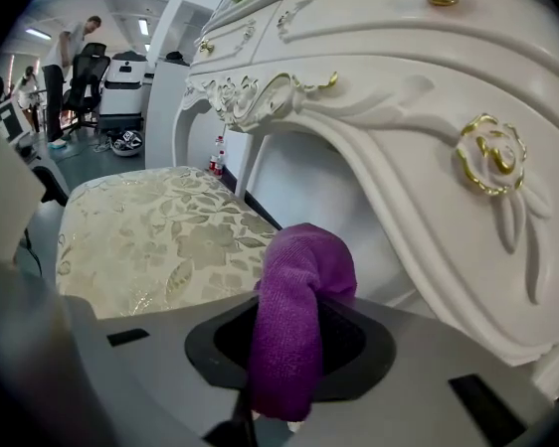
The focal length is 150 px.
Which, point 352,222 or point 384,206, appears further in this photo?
point 352,222

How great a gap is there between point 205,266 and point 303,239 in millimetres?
88

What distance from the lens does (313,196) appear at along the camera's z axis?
0.591 metres

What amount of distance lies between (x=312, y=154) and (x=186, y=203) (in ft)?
1.668

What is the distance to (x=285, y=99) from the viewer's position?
0.096m

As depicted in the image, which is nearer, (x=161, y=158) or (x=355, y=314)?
(x=355, y=314)

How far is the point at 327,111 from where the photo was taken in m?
0.075

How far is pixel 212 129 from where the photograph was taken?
0.988m

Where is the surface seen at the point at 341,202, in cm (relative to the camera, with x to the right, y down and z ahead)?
(22.3, -7.6, 50.8)

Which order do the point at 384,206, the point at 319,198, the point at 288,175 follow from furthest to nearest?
the point at 288,175 > the point at 319,198 > the point at 384,206

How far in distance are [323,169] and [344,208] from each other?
6.52 inches

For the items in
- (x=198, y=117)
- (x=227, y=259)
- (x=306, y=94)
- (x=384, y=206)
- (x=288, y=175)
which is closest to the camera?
(x=384, y=206)

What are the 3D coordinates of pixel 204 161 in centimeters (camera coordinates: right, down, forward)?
(-62.3, -50.1, 111.7)

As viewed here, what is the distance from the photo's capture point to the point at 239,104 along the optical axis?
0.495 feet

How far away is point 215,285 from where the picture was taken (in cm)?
11.4

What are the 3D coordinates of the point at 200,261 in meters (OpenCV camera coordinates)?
(-0.070, 0.034, 0.125)

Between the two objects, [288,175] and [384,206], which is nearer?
[384,206]

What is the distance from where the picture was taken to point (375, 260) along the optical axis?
1.493 feet

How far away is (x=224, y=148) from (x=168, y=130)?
43.1 centimetres

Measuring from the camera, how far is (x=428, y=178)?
4.2cm

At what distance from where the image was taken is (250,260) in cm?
14.5

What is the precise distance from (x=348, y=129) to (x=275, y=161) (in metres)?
0.691

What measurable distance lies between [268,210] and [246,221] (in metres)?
0.631
